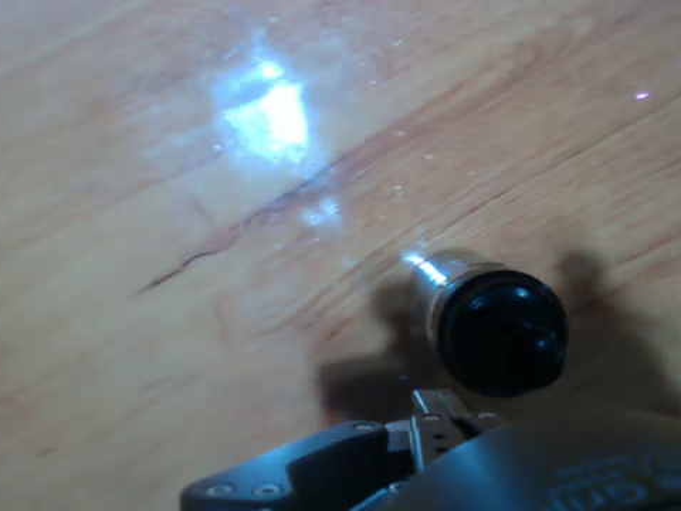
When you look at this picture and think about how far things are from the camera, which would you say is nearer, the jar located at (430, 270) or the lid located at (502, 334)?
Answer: the lid
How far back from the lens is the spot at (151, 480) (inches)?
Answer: 17 inches
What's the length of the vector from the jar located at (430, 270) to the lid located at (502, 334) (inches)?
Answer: 5 inches
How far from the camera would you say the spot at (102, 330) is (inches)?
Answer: 17 inches
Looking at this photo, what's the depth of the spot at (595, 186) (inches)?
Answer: 17 inches
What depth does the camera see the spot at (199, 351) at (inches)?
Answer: 17 inches
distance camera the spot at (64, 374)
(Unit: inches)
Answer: 17 inches
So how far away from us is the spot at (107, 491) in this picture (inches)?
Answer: 17 inches
